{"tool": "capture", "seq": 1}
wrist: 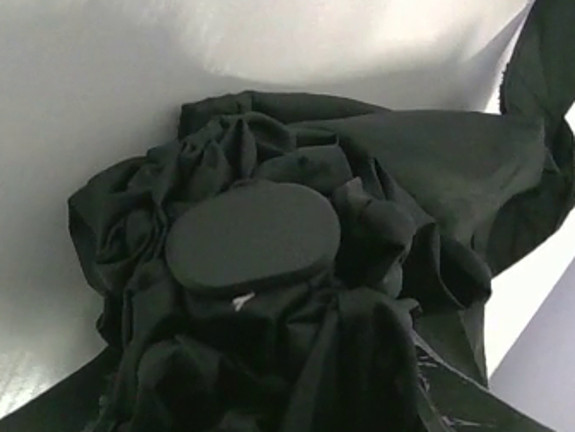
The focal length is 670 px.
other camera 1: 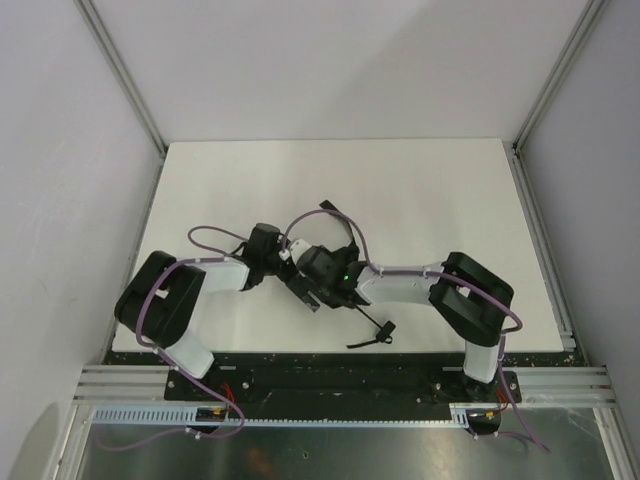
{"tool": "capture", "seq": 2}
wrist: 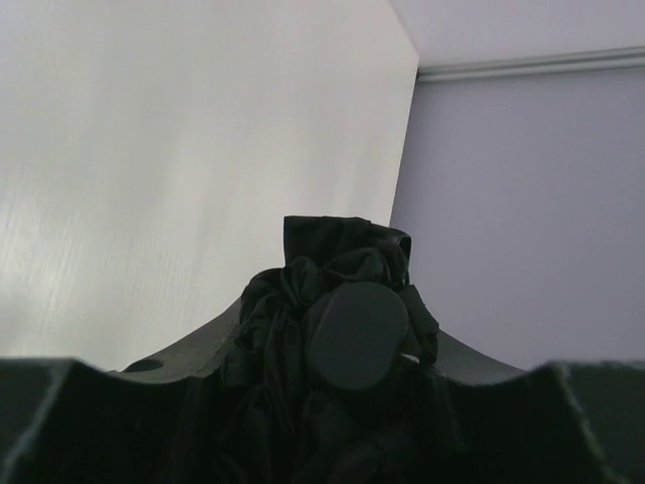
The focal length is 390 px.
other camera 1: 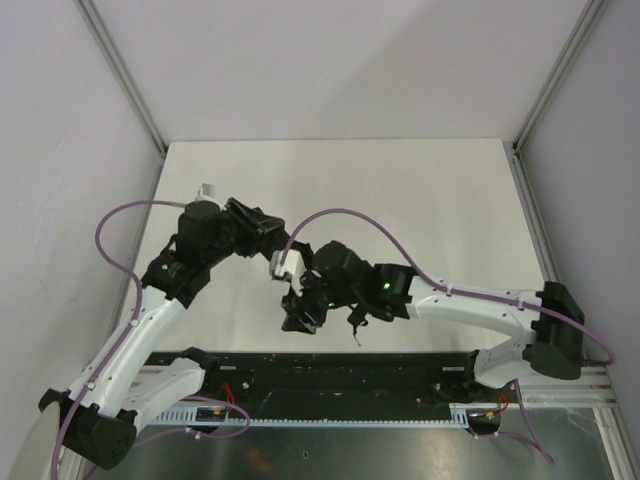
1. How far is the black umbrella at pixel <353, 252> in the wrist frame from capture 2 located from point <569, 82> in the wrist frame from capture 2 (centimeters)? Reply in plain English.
The distance is about 89.8 cm.
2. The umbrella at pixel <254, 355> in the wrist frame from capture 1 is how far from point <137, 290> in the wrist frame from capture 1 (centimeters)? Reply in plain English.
Roughly 2.0 cm.
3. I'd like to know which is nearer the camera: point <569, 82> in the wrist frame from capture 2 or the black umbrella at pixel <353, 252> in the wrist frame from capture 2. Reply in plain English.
The black umbrella at pixel <353, 252> in the wrist frame from capture 2 is nearer.
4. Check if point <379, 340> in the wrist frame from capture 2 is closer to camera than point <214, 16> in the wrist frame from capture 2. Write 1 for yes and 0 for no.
1
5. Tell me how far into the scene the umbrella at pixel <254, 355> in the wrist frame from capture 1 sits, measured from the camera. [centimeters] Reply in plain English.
Somewhere near 9.5 cm.
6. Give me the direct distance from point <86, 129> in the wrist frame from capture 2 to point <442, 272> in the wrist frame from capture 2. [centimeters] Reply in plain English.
Approximately 72.4 cm.
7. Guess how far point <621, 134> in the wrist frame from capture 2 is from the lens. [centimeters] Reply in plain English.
Close to 73.0 cm.
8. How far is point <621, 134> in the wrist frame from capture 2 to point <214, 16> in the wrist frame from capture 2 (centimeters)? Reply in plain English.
Close to 74.8 cm.
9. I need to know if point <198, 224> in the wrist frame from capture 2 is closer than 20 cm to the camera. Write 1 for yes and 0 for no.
0
